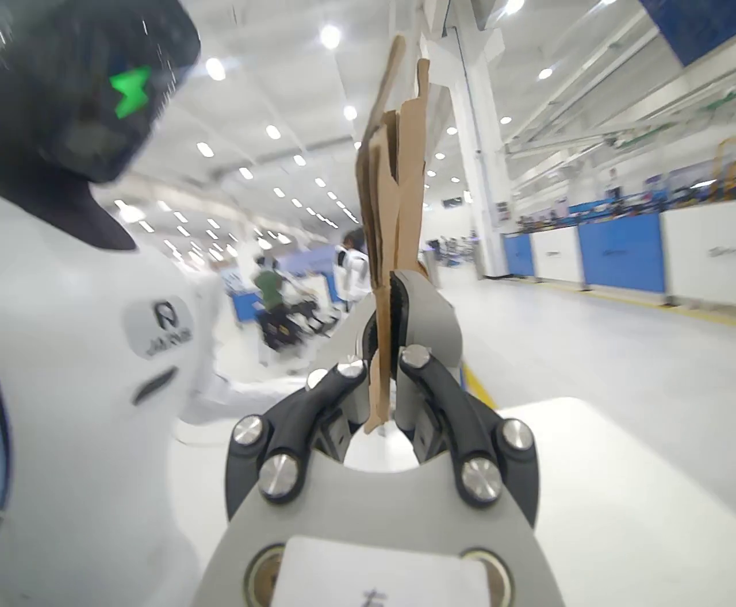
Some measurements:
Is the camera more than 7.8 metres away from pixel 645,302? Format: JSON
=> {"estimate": false}
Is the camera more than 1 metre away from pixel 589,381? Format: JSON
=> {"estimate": true}
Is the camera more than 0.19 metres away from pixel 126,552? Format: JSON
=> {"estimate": true}
